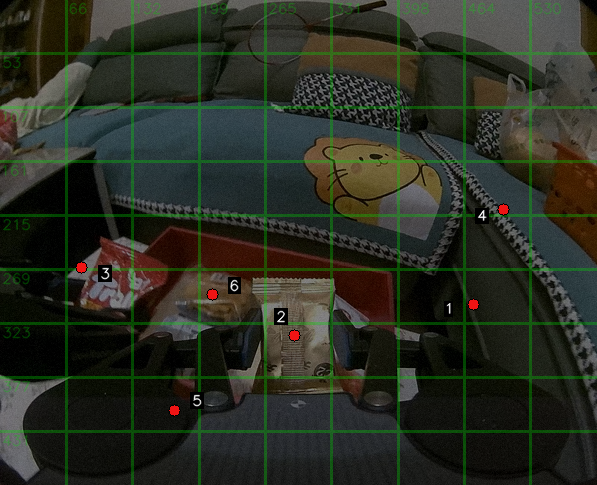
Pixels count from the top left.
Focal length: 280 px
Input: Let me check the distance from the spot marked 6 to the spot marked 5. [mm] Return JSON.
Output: {"answer_mm": 252}
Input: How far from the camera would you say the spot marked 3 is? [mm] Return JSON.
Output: {"answer_mm": 355}
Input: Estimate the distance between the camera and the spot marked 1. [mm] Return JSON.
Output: {"answer_mm": 371}
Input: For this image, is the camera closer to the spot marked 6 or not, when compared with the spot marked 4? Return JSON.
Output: {"answer": true}
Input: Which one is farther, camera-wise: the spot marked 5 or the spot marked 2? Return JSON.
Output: {"answer": "spot marked 2"}
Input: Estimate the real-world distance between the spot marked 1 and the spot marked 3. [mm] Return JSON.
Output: {"answer_mm": 632}
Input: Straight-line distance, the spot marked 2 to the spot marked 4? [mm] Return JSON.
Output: {"answer_mm": 392}
